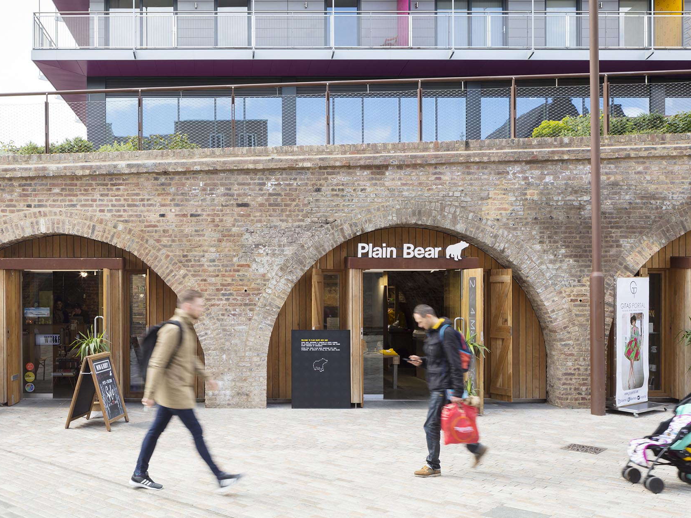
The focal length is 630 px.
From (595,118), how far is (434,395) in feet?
17.8

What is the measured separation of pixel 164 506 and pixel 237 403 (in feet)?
14.9

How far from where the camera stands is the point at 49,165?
947cm

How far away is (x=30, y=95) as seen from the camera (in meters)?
10.2

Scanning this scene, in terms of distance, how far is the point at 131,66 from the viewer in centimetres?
1642

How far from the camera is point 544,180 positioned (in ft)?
31.9

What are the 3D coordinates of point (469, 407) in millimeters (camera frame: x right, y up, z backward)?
(1119, -1351, -5743)

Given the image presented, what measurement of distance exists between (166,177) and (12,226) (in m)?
2.53

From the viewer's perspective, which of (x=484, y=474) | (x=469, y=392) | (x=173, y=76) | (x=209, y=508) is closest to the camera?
(x=209, y=508)

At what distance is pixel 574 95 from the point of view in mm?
11161

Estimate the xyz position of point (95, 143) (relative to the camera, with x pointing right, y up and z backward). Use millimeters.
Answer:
(-4305, 1988, -10585)

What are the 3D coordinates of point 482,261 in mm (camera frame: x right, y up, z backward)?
(2233, -44, -10360)

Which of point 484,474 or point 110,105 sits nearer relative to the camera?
point 484,474

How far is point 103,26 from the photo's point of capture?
16.2 m

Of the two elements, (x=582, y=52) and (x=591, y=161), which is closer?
(x=591, y=161)

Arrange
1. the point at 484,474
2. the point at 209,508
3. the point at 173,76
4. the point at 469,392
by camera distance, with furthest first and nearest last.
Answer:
the point at 173,76 > the point at 469,392 > the point at 484,474 > the point at 209,508

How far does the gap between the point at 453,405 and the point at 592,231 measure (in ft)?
15.8

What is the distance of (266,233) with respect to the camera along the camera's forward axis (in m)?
9.54

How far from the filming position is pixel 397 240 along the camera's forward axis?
33.2 feet

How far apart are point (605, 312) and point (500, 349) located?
1690 millimetres

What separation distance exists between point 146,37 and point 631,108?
39.4 feet

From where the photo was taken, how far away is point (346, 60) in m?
16.7

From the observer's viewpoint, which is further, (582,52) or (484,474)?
(582,52)
